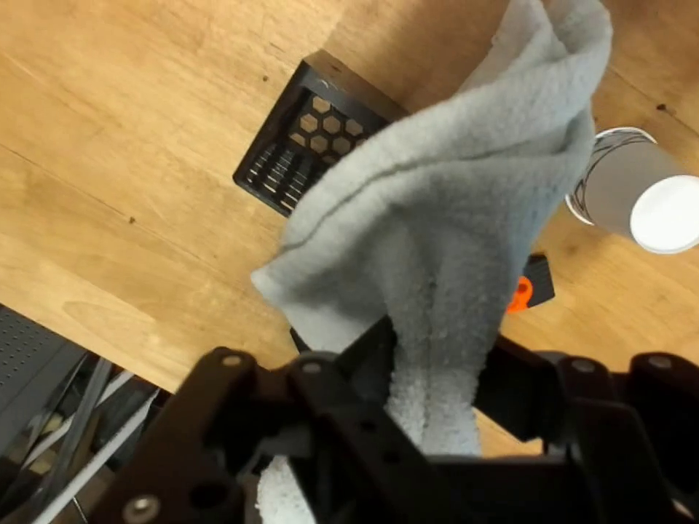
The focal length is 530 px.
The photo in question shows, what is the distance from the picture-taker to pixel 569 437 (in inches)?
4.20

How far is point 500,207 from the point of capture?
0.14m

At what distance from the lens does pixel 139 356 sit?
0.51m

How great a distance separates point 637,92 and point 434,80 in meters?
0.15

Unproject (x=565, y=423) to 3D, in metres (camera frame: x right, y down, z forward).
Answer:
(0.044, 0.033, 0.111)

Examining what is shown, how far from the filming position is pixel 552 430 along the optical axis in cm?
12.7

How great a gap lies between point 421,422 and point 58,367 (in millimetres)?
1268

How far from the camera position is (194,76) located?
1.341 feet

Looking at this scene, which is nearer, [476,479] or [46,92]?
[476,479]

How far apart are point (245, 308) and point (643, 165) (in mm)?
333

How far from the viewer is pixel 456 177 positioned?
13.7 centimetres

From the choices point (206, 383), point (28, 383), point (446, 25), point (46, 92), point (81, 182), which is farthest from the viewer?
point (28, 383)

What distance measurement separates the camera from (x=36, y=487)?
5.479 feet

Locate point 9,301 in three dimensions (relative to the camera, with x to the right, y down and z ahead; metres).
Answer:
(-0.324, 0.038, 0.495)

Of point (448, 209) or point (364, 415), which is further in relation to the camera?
point (448, 209)

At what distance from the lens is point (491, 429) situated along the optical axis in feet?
1.75

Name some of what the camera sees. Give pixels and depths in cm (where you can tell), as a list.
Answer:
- box (357, 87)
- cloth (437, 212): 14.1 cm
